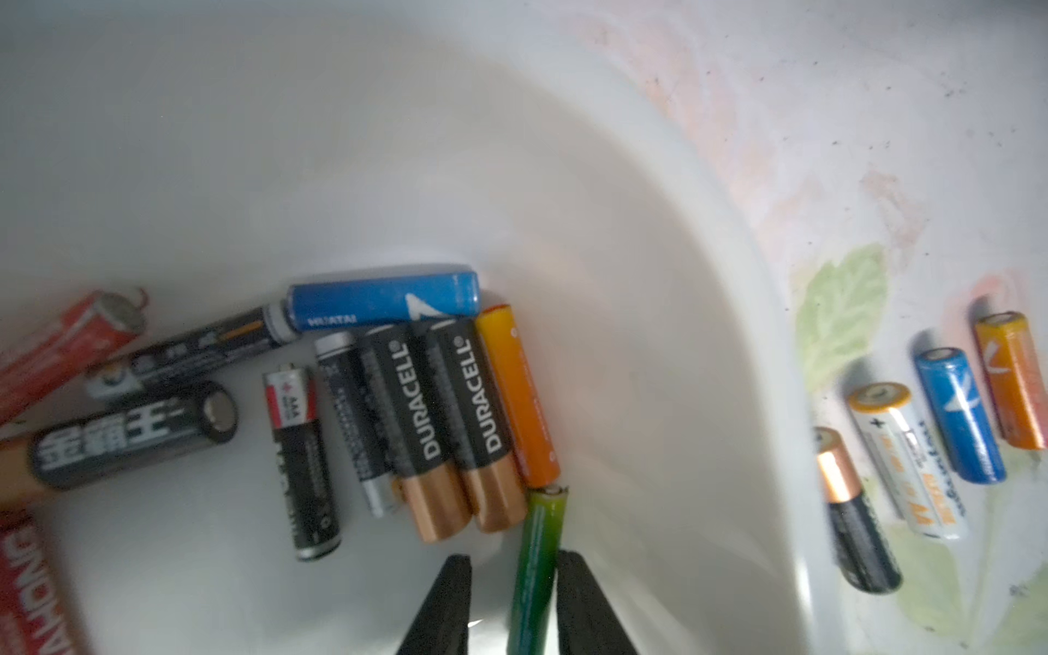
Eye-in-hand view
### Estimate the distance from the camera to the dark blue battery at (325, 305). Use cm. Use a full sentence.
The range from the camera to the dark blue battery at (325, 305) is 8.4 centimeters.

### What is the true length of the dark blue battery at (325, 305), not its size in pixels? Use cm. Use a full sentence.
The length of the dark blue battery at (325, 305) is about 4.4 centimeters.

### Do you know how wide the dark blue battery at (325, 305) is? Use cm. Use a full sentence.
The physical width of the dark blue battery at (325, 305) comes out to 1.0 centimeters.

